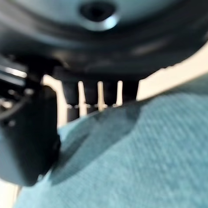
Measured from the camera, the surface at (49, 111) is 7.2 cm away.
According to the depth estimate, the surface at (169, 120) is 5.9 cm from the camera.
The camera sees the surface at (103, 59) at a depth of 6.1 cm.
